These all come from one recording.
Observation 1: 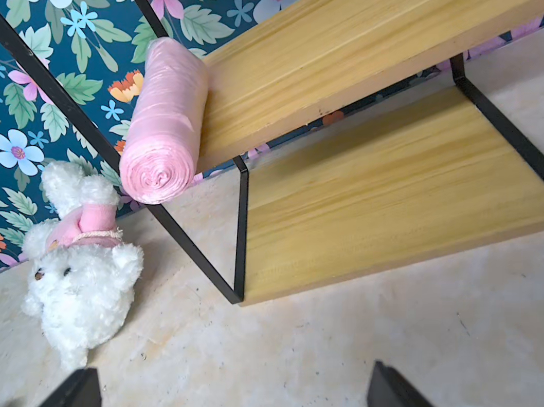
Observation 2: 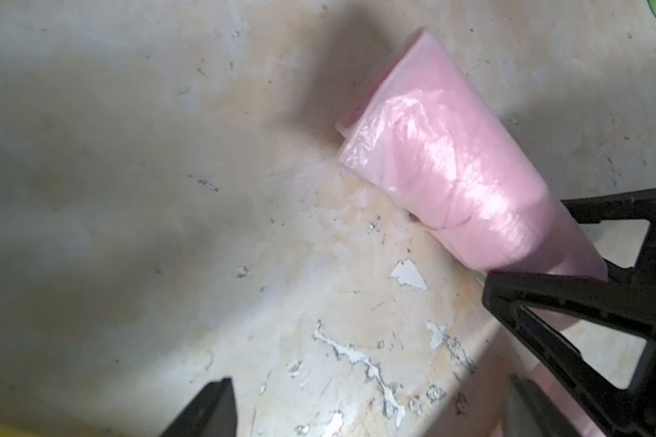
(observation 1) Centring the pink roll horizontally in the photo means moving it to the right.
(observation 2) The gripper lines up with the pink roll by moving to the right.
